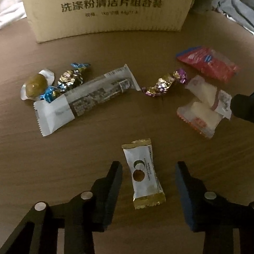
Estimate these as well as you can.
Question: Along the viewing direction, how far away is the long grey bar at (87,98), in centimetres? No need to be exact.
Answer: 14 cm

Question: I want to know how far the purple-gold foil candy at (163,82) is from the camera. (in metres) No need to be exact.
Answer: 0.15 m

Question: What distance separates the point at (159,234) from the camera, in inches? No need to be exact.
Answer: 4 in

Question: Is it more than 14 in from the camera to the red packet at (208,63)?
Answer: No

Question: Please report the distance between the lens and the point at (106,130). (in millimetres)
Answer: 147 mm

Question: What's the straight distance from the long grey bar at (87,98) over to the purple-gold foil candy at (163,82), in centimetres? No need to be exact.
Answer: 8 cm

